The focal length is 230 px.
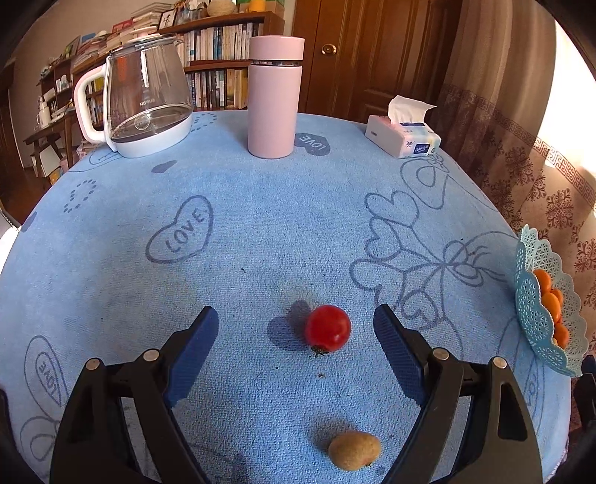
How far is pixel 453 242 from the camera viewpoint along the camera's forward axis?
0.22m

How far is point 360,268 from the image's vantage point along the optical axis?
18.1 centimetres

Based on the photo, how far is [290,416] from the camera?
105mm

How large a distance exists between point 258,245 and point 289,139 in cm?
16.8

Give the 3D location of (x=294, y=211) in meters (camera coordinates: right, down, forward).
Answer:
(-0.001, -0.032, 0.215)

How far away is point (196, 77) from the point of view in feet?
2.85

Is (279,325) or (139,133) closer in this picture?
(279,325)

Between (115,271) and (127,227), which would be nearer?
(115,271)

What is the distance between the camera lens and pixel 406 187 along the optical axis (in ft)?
0.89

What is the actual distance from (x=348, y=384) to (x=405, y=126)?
382 millimetres

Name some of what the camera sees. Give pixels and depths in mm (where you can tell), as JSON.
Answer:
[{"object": "small tan fruit", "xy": [354, 449]}, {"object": "tissue pack", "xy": [402, 134], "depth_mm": 304}, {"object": "basket", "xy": [540, 317]}, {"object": "red cherry tomato", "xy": [328, 328], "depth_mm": 122}, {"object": "pink flask", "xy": [274, 97], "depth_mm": 221}, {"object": "glass kettle", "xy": [143, 93]}]

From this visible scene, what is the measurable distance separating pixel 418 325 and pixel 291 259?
114 mm

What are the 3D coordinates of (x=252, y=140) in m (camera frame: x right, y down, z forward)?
(-0.056, -0.137, 0.271)

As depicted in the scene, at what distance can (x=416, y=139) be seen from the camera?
1.038 ft

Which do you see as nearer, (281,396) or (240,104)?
(281,396)

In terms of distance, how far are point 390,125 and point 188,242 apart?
0.35 m

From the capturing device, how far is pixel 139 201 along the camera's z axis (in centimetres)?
20.0

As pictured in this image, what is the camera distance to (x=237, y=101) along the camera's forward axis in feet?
3.09
